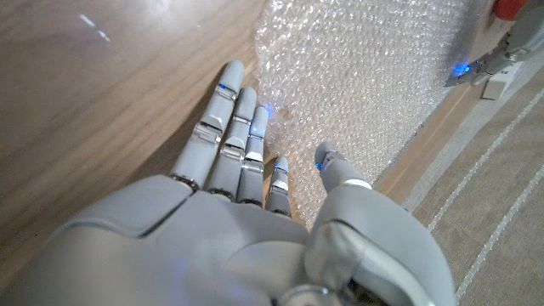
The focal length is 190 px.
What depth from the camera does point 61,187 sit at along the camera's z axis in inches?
4.03

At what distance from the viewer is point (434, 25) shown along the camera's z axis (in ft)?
0.696

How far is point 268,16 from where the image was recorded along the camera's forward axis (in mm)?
121

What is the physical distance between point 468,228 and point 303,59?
66.5 cm

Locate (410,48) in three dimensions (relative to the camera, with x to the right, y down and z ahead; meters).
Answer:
(0.149, -0.112, 0.207)

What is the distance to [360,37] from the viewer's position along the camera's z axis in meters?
0.165

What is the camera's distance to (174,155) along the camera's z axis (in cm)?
12.5

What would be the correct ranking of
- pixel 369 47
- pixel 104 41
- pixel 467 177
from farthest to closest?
pixel 467 177, pixel 369 47, pixel 104 41

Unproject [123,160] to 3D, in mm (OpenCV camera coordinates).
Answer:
(-90, 0, 112)

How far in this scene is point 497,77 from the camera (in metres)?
0.368

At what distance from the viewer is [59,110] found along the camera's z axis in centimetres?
9.1

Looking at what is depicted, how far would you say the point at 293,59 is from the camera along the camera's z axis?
13.8 cm

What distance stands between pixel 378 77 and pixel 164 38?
0.640 ft

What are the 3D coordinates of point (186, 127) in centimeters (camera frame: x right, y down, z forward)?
(-5.7, -1.9, 12.2)

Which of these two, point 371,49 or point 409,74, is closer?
point 371,49

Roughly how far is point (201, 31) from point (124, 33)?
0.036 m

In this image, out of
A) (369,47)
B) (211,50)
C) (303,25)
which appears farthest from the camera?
(369,47)

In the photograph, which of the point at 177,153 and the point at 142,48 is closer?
the point at 142,48

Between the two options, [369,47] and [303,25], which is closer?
[303,25]

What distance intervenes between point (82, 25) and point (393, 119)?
286 millimetres

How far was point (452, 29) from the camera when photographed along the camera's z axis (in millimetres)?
234

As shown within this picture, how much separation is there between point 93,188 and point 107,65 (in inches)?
2.54

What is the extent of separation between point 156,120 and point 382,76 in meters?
0.212
